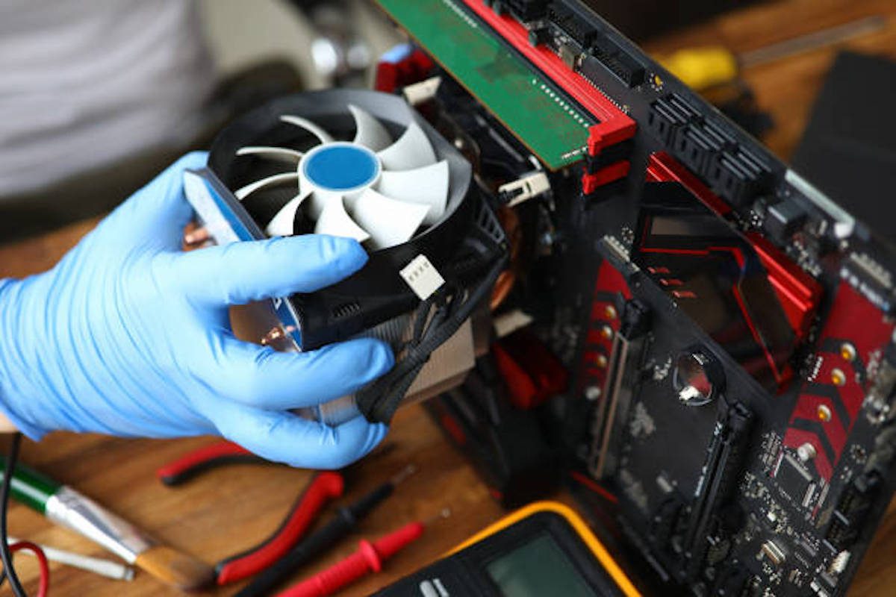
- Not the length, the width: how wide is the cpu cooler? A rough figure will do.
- ~10cm
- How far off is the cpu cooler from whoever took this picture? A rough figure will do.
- ~60cm
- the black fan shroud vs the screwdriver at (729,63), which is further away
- The screwdriver
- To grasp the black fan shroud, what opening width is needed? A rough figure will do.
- ~9cm
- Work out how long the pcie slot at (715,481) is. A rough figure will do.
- ~7cm
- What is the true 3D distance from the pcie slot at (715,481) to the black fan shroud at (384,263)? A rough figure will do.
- ~16cm
